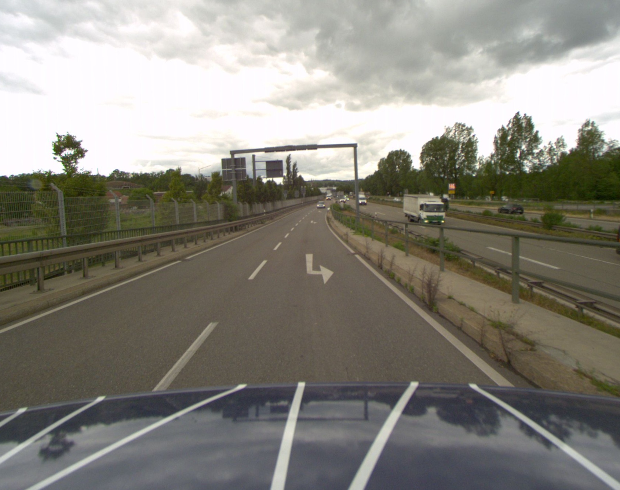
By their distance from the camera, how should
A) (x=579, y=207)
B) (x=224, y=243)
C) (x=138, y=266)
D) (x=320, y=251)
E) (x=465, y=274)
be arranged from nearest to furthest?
(x=138, y=266), (x=320, y=251), (x=465, y=274), (x=224, y=243), (x=579, y=207)

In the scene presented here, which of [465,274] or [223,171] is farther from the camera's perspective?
[223,171]

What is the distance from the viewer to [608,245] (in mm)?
18156

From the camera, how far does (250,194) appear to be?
113 ft

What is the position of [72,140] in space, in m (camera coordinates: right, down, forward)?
(-7.87, -3.43, 10.55)

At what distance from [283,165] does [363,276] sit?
3960 centimetres

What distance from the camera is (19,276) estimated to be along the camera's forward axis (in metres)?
5.89

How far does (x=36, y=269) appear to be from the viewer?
20.7ft

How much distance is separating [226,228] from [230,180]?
1089cm

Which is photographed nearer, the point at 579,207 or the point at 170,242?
the point at 170,242

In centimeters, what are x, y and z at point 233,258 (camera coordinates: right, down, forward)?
(-293, 48, 1248)

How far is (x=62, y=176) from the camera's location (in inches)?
425

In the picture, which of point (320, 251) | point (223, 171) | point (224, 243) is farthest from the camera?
point (223, 171)

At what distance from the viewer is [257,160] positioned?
149 feet

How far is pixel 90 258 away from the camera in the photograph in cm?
786

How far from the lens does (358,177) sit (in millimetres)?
29639

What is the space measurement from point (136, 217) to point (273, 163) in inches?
1403

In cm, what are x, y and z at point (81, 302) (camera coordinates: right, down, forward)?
(-468, 115, 678)

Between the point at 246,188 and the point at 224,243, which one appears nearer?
the point at 224,243

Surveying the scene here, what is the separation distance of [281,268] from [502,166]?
263 ft

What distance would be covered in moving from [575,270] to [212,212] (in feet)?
64.7

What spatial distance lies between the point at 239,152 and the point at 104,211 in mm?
20750

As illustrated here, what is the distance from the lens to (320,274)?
29.2 ft
